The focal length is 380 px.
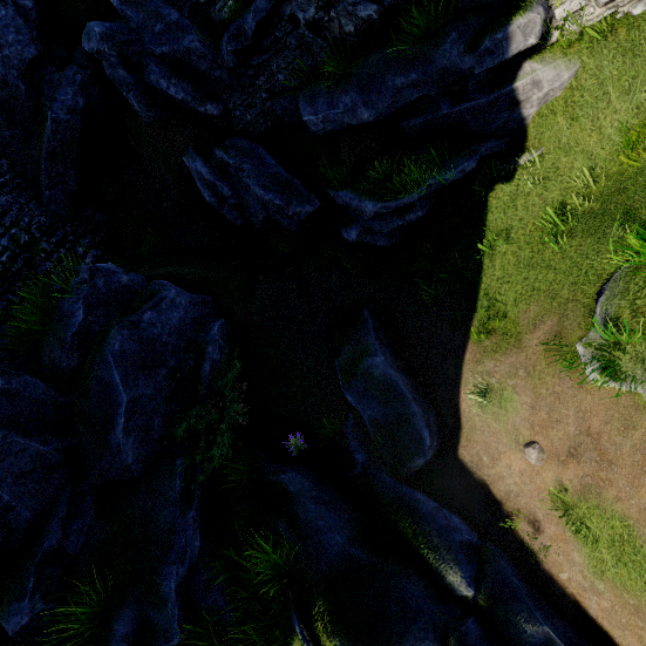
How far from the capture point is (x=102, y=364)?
22.4ft

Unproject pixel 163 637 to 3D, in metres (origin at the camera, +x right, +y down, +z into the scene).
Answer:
(-2.26, 4.39, 5.36)

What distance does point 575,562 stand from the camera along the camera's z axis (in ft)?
19.4

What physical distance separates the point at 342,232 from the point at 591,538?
7258 millimetres

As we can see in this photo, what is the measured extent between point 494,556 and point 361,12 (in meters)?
9.90

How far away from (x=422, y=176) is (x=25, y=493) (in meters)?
8.88

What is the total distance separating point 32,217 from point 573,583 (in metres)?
15.9

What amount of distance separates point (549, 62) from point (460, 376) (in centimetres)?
561

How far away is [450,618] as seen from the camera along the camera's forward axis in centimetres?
554

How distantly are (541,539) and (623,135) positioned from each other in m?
6.48

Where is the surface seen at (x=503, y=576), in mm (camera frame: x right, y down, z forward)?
(2716, 3824, 6046)

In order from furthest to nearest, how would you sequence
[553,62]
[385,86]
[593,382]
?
[385,86] → [553,62] → [593,382]

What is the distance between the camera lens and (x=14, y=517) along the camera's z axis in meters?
5.72

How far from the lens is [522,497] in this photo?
659cm

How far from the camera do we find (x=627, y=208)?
5700mm

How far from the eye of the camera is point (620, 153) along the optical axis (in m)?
5.84

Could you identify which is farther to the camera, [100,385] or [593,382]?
[100,385]

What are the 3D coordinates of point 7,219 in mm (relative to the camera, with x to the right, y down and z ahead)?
(-9639, -3162, 10797)

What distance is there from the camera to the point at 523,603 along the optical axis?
18.9ft

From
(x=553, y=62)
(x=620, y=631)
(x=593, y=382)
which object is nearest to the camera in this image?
(x=593, y=382)

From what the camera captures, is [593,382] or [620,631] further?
[620,631]

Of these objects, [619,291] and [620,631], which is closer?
[619,291]

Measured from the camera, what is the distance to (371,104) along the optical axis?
7499 millimetres
